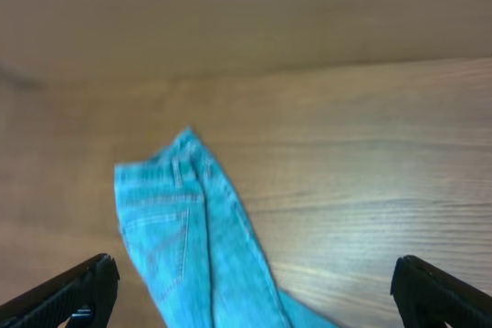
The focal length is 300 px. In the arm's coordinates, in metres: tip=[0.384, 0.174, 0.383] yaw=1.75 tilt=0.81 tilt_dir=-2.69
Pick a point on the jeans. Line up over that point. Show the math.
Jeans: pixel (195, 253)
Spot straight below the gripper: (325, 268)
Gap right in the picture ≈ -0.201 m
Gap up in the picture ≈ 0.021 m
Picture right, in the arm's axes = (cos(yaw), sin(yaw)) = (cos(1.75), sin(1.75)) = (-0.178, 0.984)
Picture up, in the arm's axes = (-sin(yaw), cos(yaw)) = (-0.984, -0.178)
Move = gap right × picture right + gap up × picture up = -0.201 × (-0.178, 0.984) + 0.021 × (-0.984, -0.178) = (0.015, -0.202) m
Target = tip + move = (0.384, 0.174) + (0.015, -0.202) = (0.399, -0.028) m
Length of the move = √(0.015² + (-0.202)²) = 0.203 m
Lined up before moving (within 0.02 m)? 0.203 ≥ 0.02, so no
